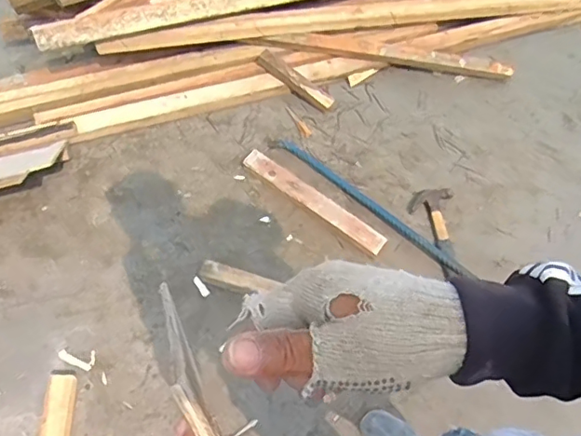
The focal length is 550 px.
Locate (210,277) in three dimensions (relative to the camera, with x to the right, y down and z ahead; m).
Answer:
(-0.212, 0.157, 1.477)

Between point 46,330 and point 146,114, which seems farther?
point 146,114

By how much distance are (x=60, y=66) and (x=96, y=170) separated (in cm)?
41.7

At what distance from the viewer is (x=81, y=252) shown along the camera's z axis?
1.586 m

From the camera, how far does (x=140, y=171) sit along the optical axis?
1673 millimetres

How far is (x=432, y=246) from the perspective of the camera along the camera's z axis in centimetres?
150.4

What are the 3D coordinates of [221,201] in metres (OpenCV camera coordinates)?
(-0.203, -0.048, 1.622)

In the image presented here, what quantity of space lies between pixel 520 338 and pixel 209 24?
5.015 ft

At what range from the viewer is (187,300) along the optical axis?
1492 mm

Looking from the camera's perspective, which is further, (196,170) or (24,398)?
(196,170)

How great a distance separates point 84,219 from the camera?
1.617m

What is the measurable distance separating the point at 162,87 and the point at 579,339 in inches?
63.73

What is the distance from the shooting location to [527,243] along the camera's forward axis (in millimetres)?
1536

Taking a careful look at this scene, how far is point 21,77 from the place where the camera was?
1811mm

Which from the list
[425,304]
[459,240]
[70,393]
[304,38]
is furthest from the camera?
[304,38]

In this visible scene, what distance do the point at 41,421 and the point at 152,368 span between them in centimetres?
28.1

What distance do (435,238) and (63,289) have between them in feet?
3.425

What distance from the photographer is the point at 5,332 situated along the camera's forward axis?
1.504m

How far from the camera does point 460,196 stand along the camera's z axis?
1.598 meters

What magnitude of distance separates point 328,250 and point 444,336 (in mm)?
1266

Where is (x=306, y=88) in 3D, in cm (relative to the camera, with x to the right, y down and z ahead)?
(5.0, -40.2, 171.5)

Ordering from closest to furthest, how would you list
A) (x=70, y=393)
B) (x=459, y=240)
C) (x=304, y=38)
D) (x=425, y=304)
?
(x=425, y=304) → (x=70, y=393) → (x=459, y=240) → (x=304, y=38)
